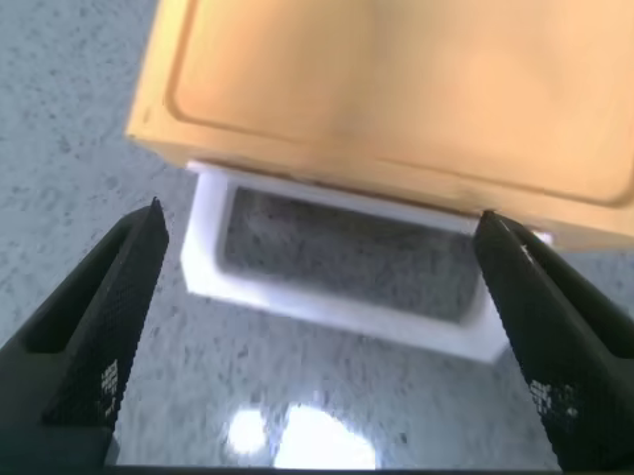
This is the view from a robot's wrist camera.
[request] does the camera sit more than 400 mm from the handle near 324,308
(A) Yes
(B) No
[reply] B
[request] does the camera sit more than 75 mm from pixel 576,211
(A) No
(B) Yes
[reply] B
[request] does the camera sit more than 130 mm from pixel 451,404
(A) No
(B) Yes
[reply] B
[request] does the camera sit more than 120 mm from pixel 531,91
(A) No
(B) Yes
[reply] B
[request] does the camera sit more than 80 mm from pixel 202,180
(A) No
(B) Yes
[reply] B
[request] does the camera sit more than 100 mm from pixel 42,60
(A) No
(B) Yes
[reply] B
